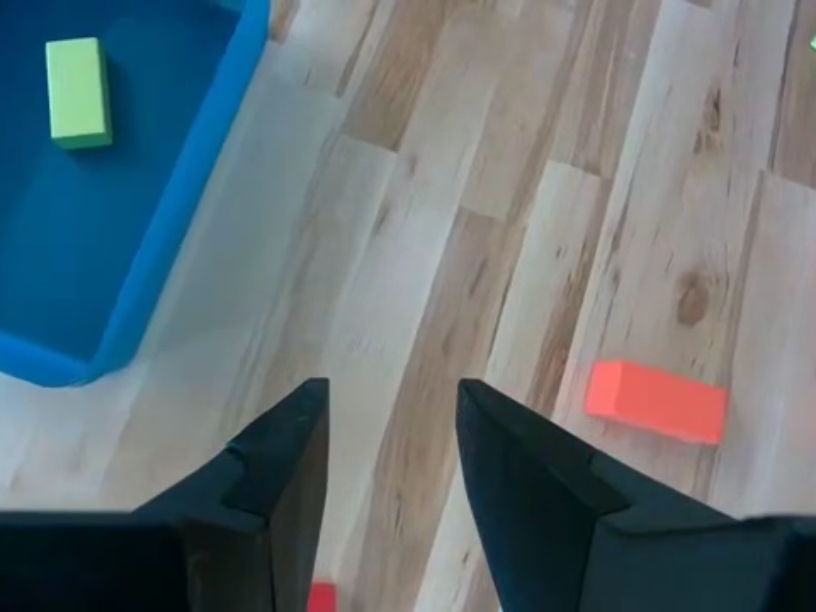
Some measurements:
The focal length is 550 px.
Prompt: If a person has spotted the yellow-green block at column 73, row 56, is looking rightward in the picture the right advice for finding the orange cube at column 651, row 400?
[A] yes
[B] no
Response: [A] yes

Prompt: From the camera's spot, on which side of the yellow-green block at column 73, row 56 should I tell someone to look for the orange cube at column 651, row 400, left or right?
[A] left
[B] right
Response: [B] right

